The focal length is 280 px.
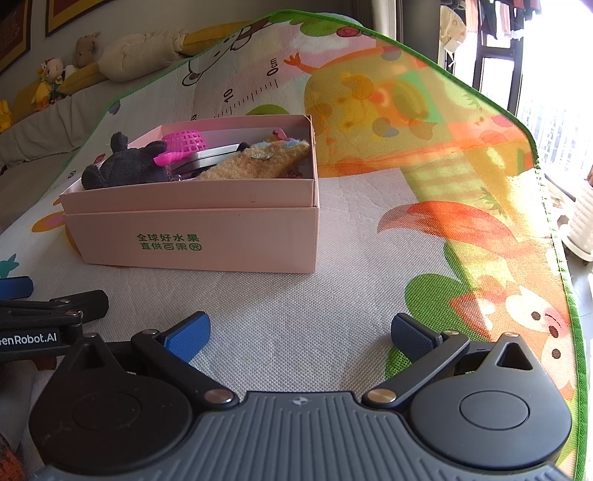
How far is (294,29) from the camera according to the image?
41.8 centimetres

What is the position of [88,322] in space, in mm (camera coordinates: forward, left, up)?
(142, 145, -50)

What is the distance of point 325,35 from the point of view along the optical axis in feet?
1.27

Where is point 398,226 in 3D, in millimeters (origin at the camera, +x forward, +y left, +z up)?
(231, -86, 19)

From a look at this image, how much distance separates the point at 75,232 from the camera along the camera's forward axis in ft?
0.55

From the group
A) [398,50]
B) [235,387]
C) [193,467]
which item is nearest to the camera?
[193,467]

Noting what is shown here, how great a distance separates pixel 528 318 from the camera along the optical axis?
0.14 meters

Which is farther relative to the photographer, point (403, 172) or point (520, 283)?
point (403, 172)

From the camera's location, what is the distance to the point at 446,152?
31.8cm

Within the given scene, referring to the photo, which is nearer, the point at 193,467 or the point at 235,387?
the point at 193,467

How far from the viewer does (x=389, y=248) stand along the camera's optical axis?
0.21 meters

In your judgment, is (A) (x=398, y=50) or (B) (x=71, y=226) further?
(A) (x=398, y=50)

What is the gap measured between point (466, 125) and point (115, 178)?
0.43m

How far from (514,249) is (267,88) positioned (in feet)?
1.43

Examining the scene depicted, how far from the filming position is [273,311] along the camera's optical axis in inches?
6.30

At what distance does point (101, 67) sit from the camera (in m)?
0.73

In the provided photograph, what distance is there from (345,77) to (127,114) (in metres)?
0.59

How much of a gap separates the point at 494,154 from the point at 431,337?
1.103 feet

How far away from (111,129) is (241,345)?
2.508 ft

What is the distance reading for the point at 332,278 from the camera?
0.18 m

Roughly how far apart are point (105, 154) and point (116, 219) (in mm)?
589

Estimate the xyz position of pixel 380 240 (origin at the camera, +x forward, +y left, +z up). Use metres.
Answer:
(0.216, -0.065, 0.007)

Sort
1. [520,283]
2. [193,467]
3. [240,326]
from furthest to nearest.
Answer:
[520,283]
[240,326]
[193,467]
